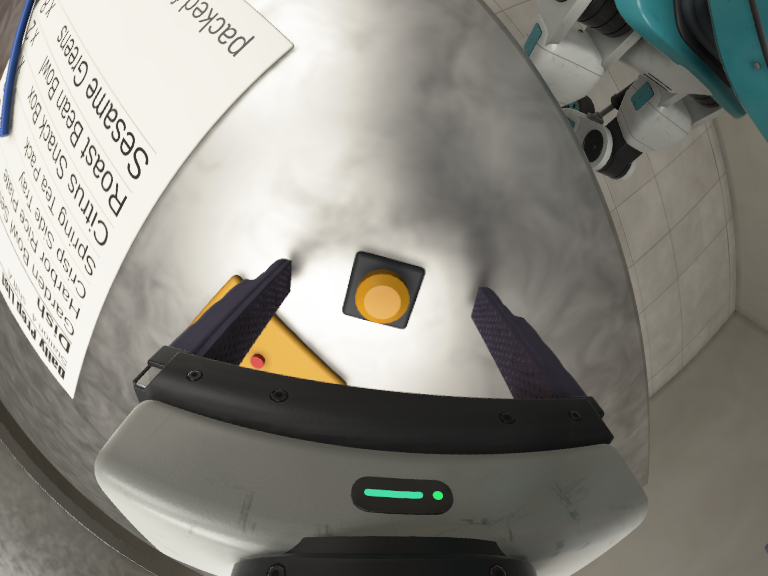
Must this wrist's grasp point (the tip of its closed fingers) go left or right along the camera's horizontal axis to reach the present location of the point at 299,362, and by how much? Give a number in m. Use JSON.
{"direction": "left", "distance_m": 0.067}

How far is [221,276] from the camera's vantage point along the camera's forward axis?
8.54 inches

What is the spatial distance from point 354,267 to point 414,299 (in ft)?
0.156

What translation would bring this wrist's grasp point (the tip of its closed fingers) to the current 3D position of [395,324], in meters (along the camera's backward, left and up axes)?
(-0.013, -0.008, -0.026)

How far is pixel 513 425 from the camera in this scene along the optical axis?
6.9 centimetres

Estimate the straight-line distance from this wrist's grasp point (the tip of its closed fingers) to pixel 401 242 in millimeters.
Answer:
34

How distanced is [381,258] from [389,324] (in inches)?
1.95

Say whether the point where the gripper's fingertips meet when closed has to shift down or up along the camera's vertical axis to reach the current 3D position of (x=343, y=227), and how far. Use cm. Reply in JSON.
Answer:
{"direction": "up", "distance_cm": 4.2}

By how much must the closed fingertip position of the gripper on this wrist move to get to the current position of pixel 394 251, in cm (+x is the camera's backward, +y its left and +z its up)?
(-0.2, -0.7, 2.6)

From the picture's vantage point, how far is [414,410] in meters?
0.072

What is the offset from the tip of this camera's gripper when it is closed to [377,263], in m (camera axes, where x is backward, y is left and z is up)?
(0.003, 0.005, 0.017)

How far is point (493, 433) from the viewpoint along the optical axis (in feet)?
0.217

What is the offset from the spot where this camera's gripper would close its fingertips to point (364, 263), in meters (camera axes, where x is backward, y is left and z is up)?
(0.003, 0.013, 0.017)

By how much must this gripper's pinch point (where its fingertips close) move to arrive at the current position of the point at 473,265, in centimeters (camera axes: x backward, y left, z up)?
(-0.5, -6.4, 1.7)

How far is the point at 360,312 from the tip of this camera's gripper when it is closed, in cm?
2.3

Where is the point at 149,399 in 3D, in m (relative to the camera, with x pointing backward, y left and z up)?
(-0.058, 0.059, -0.028)

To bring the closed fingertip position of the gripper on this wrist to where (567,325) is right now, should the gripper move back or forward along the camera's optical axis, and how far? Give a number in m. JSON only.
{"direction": "forward", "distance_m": 0.024}

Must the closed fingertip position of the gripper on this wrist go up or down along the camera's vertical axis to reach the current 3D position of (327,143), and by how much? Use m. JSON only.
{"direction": "up", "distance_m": 0.095}

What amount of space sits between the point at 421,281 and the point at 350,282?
4.9cm

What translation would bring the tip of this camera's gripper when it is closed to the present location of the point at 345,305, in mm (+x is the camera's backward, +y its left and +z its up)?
(-9, 28, -12)
